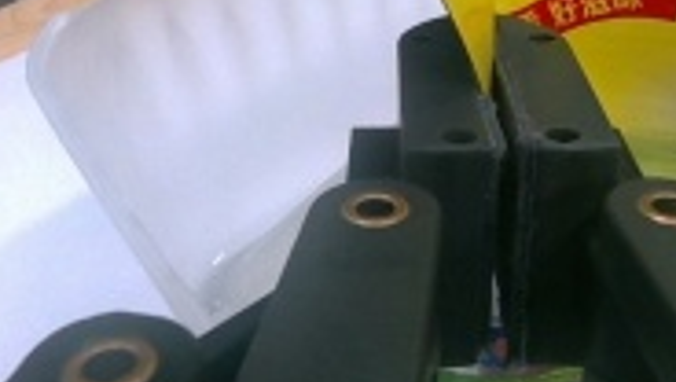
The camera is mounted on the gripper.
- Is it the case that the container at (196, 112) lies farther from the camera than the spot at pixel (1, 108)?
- no
